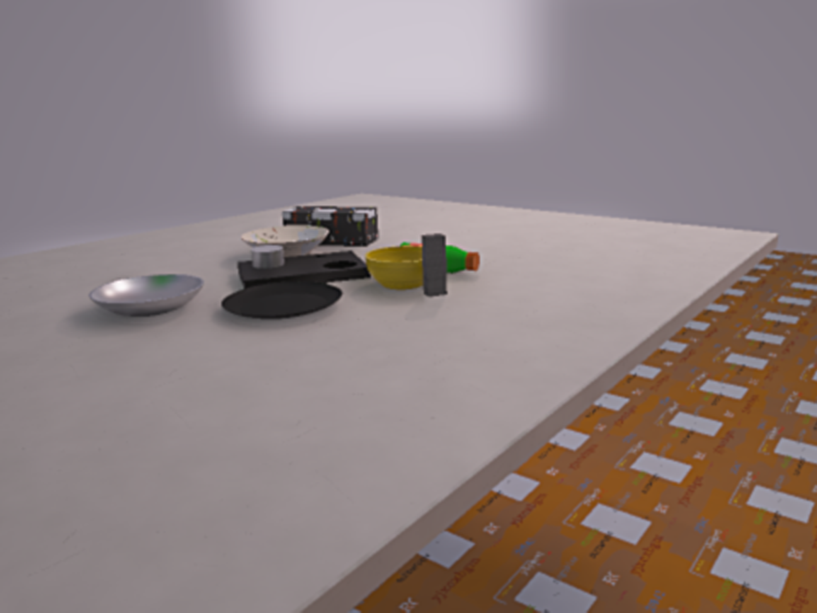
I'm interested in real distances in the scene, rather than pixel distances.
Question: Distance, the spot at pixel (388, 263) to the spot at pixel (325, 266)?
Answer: 0.167 m

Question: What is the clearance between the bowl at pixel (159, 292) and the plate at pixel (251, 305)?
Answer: 0.034 m

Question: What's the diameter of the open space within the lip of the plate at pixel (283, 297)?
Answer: 0.157 m

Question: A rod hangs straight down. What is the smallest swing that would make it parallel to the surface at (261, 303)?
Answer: 88 deg

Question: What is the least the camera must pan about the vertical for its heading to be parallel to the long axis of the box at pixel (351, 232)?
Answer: 72 deg

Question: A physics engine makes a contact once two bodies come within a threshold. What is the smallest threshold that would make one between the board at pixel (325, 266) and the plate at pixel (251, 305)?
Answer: 0.016 m

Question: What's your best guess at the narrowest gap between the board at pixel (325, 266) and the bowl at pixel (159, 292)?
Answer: 0.058 m

